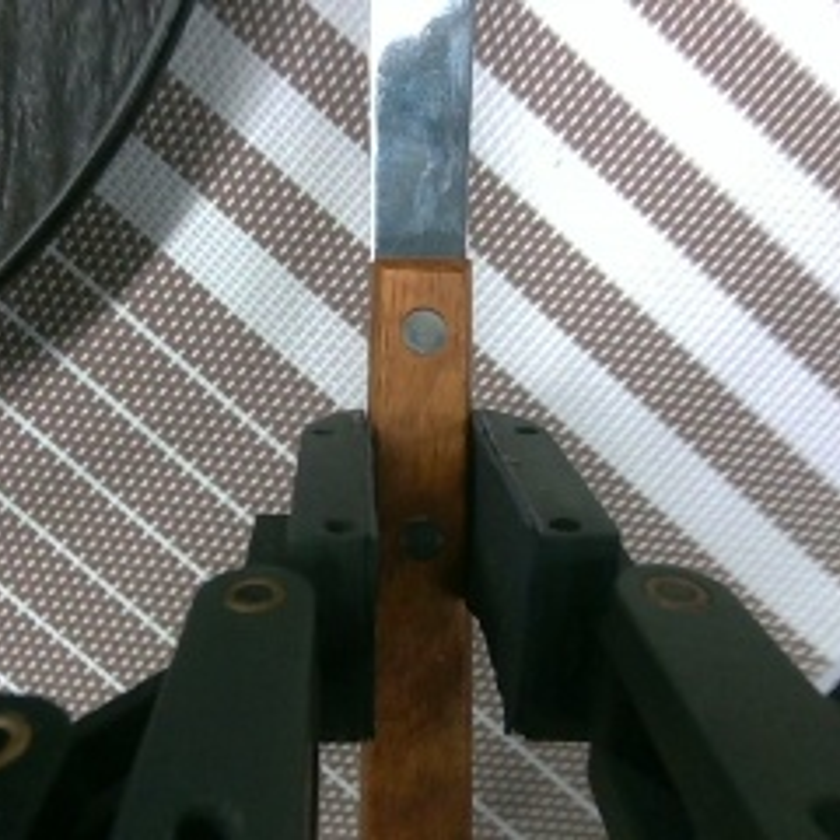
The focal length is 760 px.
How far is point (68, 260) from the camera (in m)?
0.13
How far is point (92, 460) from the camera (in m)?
0.14
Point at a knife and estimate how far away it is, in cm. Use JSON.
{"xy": [421, 376], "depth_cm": 9.2}
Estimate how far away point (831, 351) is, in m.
0.13
